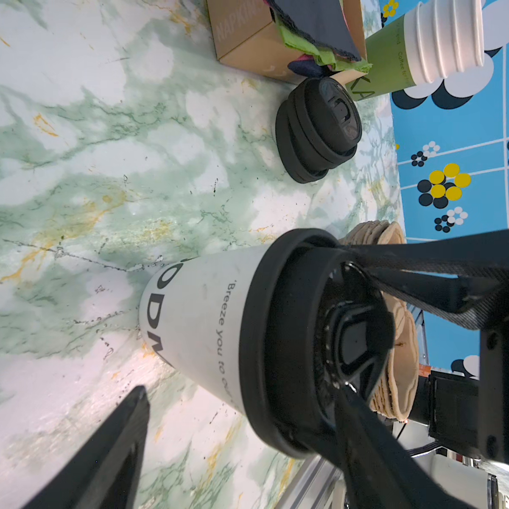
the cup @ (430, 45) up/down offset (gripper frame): 123 mm up.
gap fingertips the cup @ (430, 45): 405 mm.
